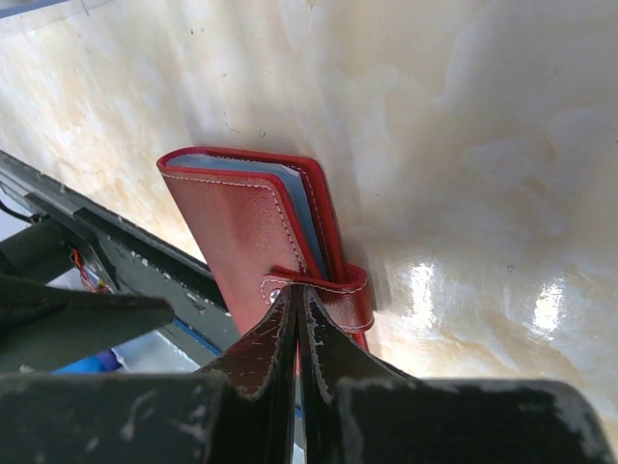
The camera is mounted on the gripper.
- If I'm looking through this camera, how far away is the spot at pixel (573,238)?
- The spot at pixel (573,238) is at a depth of 8.8 cm.
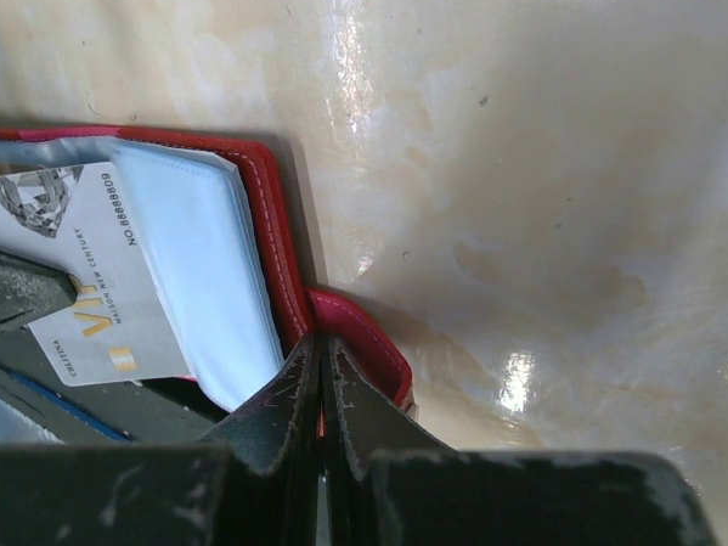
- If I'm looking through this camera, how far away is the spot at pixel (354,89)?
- The spot at pixel (354,89) is at a depth of 10.4 cm.
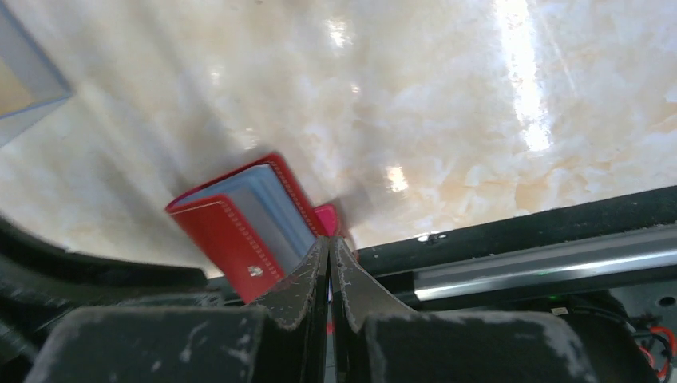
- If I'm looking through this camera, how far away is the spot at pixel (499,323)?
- The spot at pixel (499,323) is at a depth of 3.3 cm.
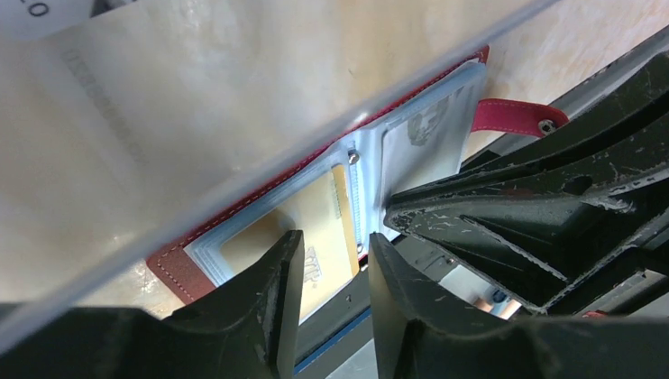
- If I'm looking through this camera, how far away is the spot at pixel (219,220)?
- The spot at pixel (219,220) is at a depth of 12.8 cm.
